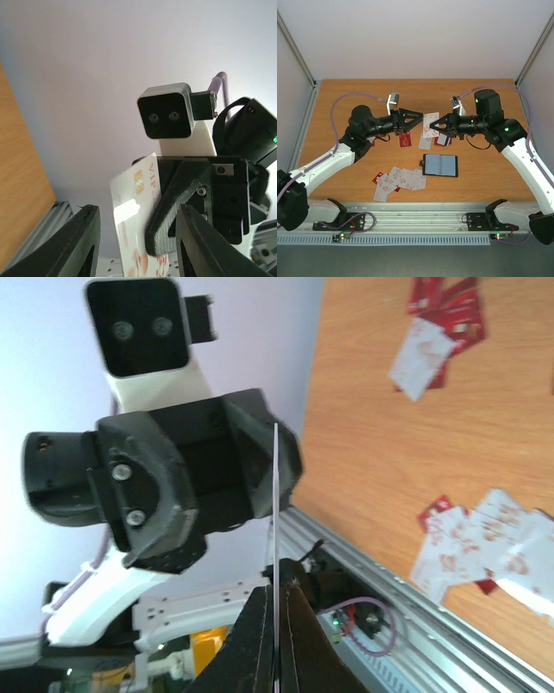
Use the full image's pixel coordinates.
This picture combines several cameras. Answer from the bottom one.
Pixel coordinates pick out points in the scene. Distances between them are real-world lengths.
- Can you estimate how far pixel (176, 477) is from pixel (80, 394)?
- approx. 61.1cm
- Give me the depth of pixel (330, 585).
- approx. 55.3cm
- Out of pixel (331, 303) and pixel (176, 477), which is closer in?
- pixel (176, 477)
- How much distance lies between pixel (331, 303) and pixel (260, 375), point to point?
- approx. 20.4cm
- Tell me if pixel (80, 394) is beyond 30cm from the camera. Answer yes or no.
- yes
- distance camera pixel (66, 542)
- approx. 67.2cm
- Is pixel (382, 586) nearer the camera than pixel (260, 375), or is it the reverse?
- pixel (382, 586)
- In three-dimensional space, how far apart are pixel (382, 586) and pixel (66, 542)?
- approx. 60.2cm
